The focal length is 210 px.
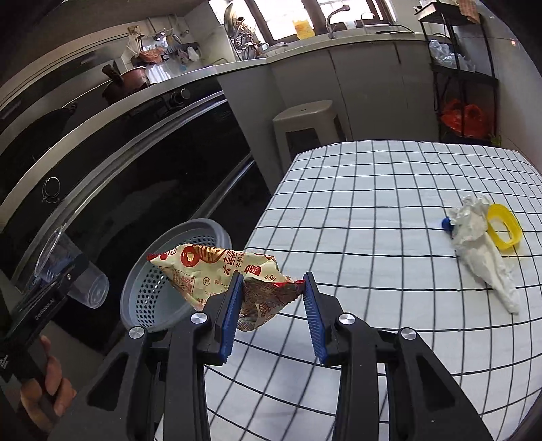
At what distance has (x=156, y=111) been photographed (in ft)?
1.46

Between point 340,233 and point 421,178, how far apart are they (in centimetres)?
19.6

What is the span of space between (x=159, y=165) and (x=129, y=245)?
0.746 ft

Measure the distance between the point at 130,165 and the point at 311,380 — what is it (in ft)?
1.83

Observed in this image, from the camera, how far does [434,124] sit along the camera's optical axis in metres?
0.75

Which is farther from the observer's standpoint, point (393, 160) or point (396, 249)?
point (393, 160)

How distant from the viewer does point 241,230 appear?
2.694 ft

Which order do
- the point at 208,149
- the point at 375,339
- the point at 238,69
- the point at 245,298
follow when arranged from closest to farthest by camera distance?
the point at 375,339 < the point at 245,298 < the point at 208,149 < the point at 238,69

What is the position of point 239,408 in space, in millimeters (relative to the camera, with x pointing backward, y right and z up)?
(-155, -34, -182)

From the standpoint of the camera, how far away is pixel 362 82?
2.607 feet

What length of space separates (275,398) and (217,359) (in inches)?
6.10

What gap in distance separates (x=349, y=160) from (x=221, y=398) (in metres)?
0.47

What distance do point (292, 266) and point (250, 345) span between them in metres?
0.12

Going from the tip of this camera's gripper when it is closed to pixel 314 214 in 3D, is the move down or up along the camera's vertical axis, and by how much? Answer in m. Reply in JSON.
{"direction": "up", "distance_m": 0.064}

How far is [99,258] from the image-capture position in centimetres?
36.1

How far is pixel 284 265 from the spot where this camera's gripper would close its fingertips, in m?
0.15

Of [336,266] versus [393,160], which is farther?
[393,160]

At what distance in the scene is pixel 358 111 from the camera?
92.7cm

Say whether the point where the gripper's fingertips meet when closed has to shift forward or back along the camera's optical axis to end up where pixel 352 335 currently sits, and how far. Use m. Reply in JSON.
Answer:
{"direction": "back", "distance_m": 0.065}

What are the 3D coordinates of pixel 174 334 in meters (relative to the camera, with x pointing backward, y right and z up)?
(-0.063, -0.035, -0.037)

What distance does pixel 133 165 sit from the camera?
42.1cm

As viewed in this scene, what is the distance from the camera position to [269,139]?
3.129 ft

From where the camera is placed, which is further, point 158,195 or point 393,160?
point 158,195

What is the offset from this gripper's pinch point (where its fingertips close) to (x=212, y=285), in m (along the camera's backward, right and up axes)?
(-0.007, -0.042, -0.001)

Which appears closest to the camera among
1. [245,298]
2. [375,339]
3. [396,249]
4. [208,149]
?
[375,339]

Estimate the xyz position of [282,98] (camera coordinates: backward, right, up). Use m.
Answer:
(-1.040, 0.061, 0.781)

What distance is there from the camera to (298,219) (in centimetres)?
33.9
